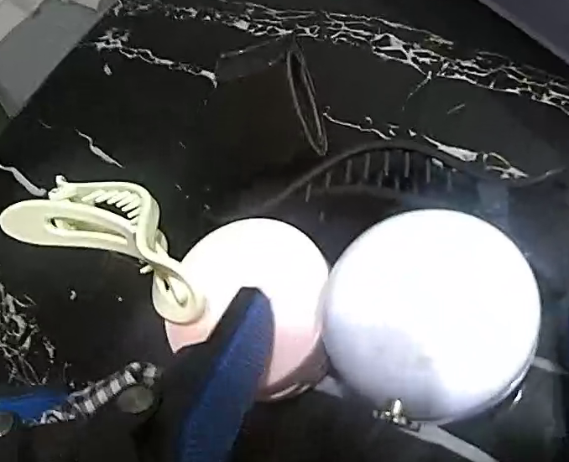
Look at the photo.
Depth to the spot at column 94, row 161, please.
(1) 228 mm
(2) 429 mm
1
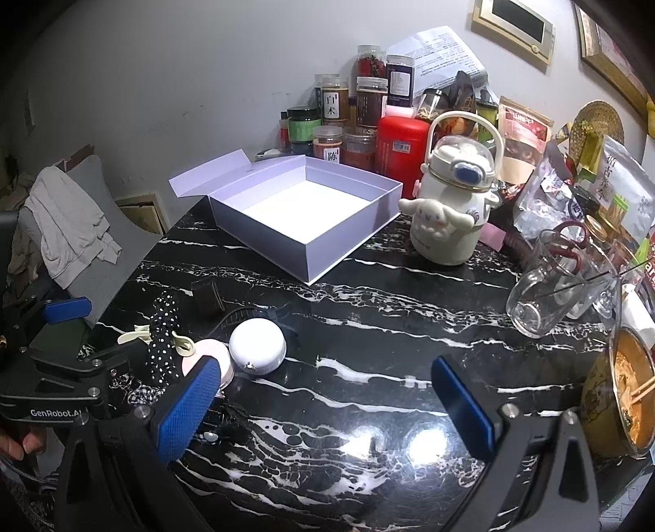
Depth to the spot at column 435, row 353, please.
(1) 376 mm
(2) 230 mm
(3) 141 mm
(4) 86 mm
2
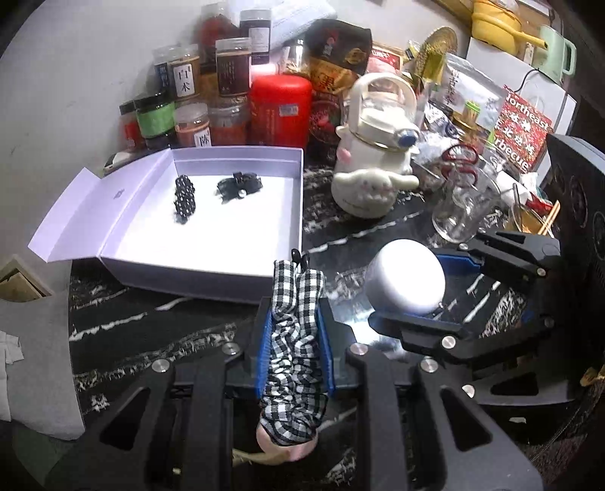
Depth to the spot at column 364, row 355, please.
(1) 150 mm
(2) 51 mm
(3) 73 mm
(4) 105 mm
3
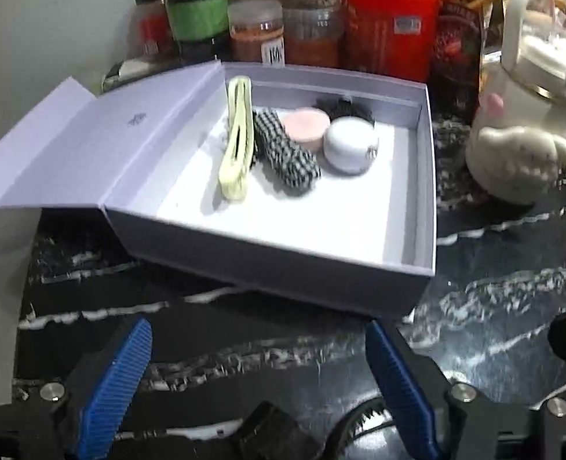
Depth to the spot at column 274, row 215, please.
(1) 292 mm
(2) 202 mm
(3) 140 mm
1
